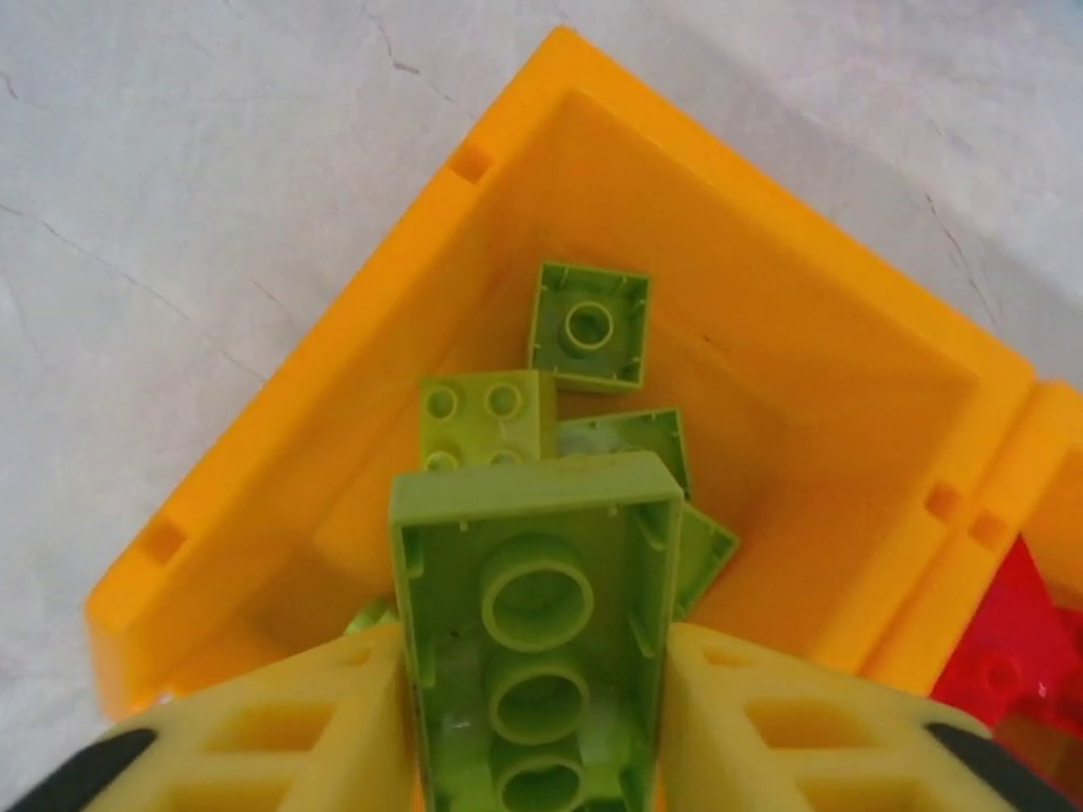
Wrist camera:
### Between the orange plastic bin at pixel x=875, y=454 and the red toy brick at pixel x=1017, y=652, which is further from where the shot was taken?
red toy brick

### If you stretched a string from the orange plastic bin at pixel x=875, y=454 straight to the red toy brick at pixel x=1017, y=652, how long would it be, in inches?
2.9

